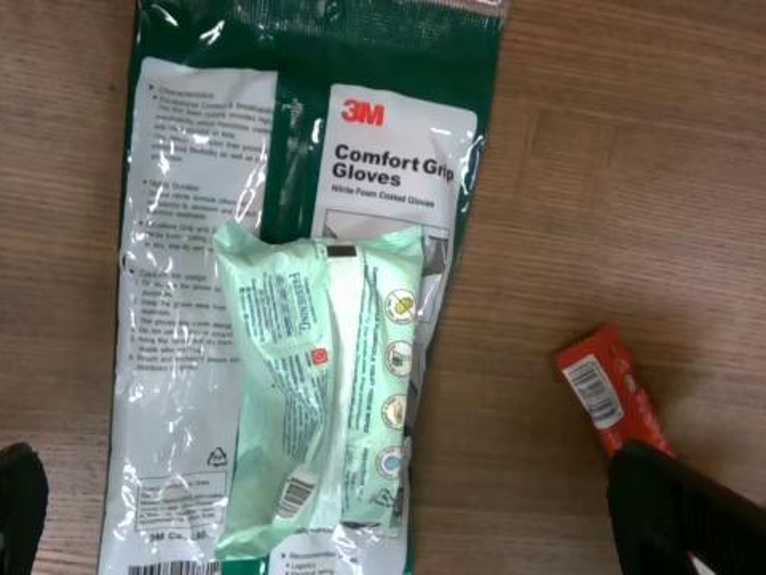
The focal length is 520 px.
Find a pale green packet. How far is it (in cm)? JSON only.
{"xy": [323, 289], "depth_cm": 18.0}
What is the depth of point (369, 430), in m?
0.185
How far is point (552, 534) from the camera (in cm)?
25.0
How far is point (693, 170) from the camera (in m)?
0.234
